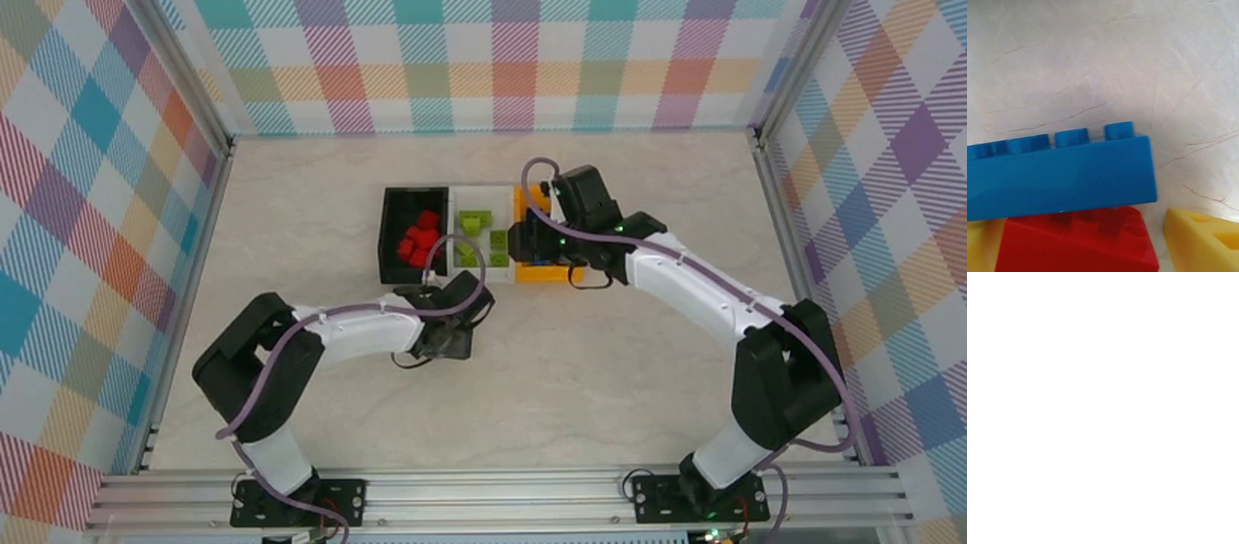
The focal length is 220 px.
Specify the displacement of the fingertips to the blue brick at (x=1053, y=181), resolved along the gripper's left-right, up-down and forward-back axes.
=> That's 1.0 centimeters to the left, 3.2 centimeters up and 1.5 centimeters back.
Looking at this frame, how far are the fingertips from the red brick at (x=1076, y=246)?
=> I estimate 2.7 centimeters.
